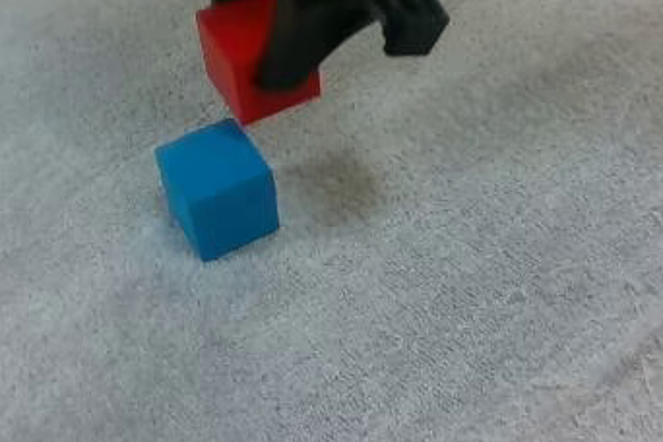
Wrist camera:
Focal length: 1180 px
Query: Is the small blue cube at pixel (216, 175) too wide to fit in a gripper that opens to 6.7 cm? (Y/N)
Result: N
Query: To get to the small blue cube at pixel (216, 175), what vertical direction in the photo does the small red cube at pixel (233, 28) need to move in?
Result: Down
